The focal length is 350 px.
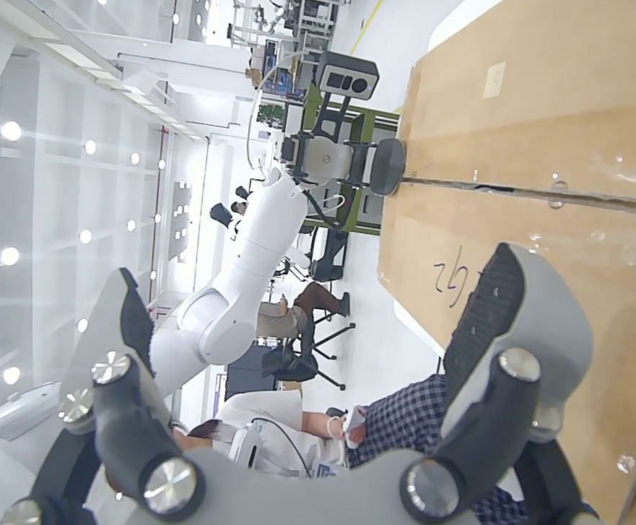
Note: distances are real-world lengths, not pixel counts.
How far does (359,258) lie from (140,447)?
296.7 centimetres

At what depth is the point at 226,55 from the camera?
16.070 feet

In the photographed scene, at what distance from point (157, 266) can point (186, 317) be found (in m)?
6.249

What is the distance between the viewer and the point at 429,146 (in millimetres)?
299

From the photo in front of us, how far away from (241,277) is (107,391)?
46.3 cm

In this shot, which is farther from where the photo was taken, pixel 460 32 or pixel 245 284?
pixel 245 284

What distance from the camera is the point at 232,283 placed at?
1.758ft

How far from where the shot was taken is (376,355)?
8.143ft

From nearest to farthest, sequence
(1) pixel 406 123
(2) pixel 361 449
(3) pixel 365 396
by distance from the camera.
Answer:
(1) pixel 406 123 → (2) pixel 361 449 → (3) pixel 365 396

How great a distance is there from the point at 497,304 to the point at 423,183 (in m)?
0.245

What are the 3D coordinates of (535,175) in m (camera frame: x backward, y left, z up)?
(-0.171, -0.111, 0.045)

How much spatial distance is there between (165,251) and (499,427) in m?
6.679

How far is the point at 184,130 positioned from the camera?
585.0 cm

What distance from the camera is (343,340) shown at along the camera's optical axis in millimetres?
3279

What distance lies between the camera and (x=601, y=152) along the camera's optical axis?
134 millimetres

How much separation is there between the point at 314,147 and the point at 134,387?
33.8 cm

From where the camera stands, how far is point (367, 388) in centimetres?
256.3

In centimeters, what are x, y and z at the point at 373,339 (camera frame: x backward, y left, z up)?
(-256.9, -39.7, -56.6)

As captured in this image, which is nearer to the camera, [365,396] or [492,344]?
[492,344]

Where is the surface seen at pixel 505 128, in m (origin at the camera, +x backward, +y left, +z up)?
(-0.196, -0.110, 0.079)

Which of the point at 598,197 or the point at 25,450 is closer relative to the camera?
the point at 598,197

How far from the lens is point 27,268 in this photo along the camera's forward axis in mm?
4320

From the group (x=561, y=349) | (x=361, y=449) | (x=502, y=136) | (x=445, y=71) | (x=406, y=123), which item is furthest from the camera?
(x=361, y=449)
